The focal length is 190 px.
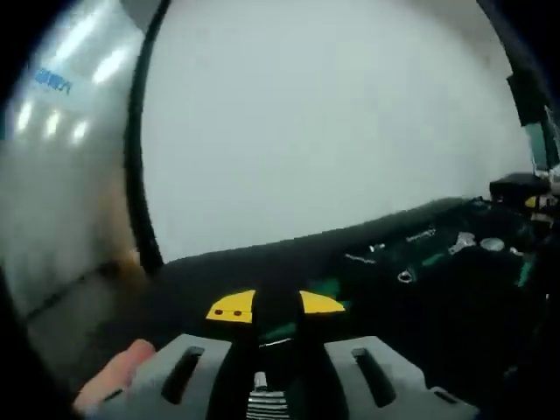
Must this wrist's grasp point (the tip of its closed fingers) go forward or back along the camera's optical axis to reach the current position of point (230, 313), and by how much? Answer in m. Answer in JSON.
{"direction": "back", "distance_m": 0.043}

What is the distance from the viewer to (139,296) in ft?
0.922

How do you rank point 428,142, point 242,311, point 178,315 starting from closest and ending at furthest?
1. point 242,311
2. point 178,315
3. point 428,142

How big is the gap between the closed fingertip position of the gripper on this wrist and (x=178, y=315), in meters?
0.210

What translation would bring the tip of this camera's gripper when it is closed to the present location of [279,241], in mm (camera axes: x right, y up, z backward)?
(-10, -43, -420)

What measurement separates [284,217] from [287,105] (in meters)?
0.343

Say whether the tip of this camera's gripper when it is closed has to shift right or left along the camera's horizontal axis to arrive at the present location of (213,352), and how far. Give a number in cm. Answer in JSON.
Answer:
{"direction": "left", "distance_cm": 2.4}

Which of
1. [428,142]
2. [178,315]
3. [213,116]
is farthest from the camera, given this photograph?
[428,142]

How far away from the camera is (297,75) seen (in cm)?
49.1

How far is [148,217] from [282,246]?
0.446 m

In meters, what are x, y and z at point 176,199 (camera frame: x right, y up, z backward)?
(-0.330, 0.034, -0.502)

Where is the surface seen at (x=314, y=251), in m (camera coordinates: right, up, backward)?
(0.065, -0.087, -0.382)

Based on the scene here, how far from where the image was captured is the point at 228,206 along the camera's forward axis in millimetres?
525

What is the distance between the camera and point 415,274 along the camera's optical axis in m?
0.180

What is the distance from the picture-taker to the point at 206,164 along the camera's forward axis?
1.645 feet

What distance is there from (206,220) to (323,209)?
1.167 feet

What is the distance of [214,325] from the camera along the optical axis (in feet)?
0.228

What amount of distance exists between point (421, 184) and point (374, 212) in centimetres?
26.6

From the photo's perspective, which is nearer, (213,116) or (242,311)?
(242,311)

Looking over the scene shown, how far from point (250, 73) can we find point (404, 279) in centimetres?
65.5

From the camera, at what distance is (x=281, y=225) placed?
550 millimetres

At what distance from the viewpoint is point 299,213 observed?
1.809 feet

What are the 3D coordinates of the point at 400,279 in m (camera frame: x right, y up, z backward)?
(0.142, -0.085, -0.183)

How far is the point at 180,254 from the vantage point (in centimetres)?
52.4

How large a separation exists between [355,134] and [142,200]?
0.733 m

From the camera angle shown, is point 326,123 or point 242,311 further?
point 326,123

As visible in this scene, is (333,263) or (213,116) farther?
(213,116)
